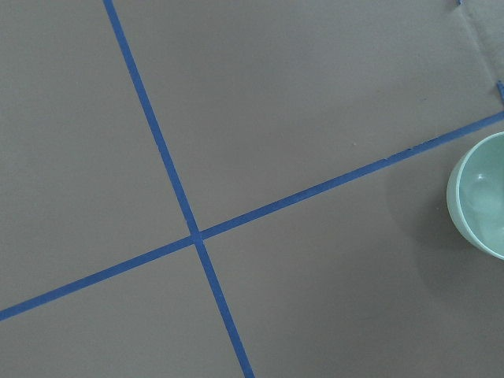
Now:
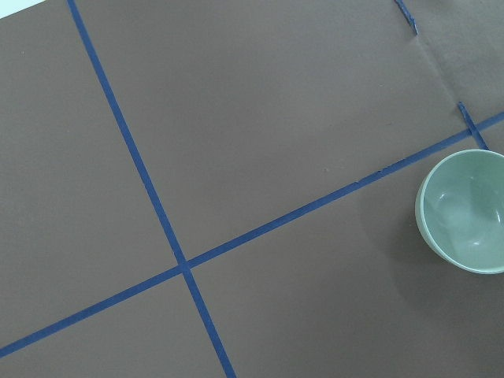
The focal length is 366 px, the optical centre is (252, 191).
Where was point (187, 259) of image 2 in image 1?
[200, 229]
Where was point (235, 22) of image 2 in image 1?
out of view
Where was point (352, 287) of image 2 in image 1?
[373, 269]
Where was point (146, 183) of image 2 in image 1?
[159, 146]
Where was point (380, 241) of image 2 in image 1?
[406, 223]
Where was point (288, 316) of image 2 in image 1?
[304, 295]
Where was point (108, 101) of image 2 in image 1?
[121, 53]
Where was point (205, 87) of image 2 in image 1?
[229, 44]
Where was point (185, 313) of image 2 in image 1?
[195, 286]
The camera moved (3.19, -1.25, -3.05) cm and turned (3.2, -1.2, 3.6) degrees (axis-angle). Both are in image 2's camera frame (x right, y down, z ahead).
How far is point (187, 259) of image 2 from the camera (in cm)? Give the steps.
In image 1: (200, 229)
Lens distortion: small
Without the rotation = (200, 229) rotated by (-3.2, 1.2, -3.6) degrees = (211, 253)
Parallax in x = 211 − 187 = 24 px
Pixels from centre = 211 − 252 = -41 px
Depth = (focal length × move right − pixels from centre × move ahead) / parallax = (366 × 3.19 − (-41) × (-3.05)) / 24 = (1167.54 − 125.05) / 24 = 1042.49 / 24 = 43.4 cm
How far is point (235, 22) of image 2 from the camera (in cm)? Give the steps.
In image 1: out of view, so can't triangulate
Depth ≈ 48.4 cm
